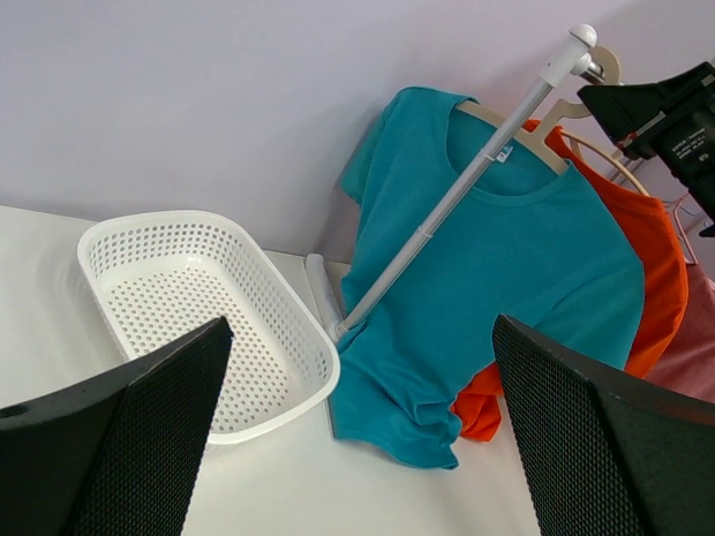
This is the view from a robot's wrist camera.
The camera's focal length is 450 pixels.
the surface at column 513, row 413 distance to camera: 0.128 m
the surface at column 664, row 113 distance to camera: 0.433 m
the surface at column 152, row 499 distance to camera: 0.095 m
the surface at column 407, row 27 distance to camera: 0.627 m
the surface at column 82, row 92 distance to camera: 0.580 m
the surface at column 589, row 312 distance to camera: 0.531 m
